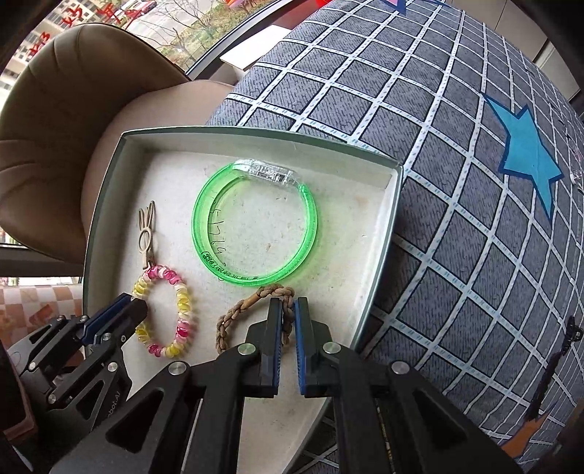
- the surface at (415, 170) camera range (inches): 4.8
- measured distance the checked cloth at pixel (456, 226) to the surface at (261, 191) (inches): 5.1
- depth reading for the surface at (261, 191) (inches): 5.4
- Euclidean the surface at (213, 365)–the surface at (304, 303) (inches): 2.4
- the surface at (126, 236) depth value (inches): 6.5
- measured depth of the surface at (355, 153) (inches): 3.9
